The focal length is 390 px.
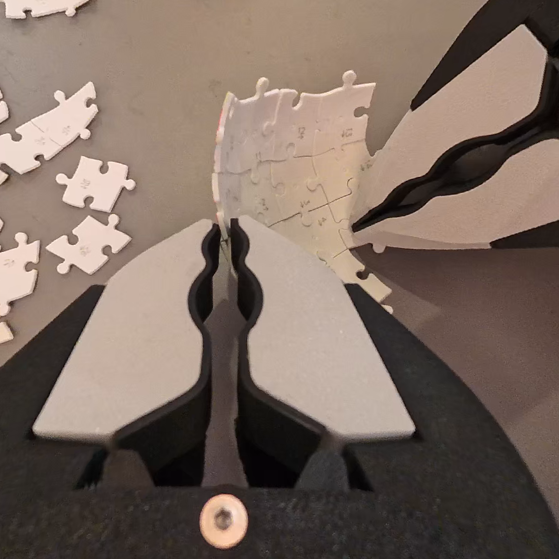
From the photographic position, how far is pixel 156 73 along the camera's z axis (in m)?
0.20

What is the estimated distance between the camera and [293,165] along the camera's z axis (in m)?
0.18

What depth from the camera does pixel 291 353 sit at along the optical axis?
7.9 cm

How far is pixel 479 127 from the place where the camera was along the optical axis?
14.3cm

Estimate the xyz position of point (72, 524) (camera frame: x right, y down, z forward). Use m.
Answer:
(-0.026, 0.030, 0.048)

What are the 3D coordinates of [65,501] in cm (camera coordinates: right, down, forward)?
(-2.9, 2.9, 5.0)

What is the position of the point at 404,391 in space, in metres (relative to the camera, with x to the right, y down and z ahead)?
(0.021, 0.019, 0.075)

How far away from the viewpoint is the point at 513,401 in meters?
0.19

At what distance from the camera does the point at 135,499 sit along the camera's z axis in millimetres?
51

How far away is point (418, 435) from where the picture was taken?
0.225 ft

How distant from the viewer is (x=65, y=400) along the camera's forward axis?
0.07 metres

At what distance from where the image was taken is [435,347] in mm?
191
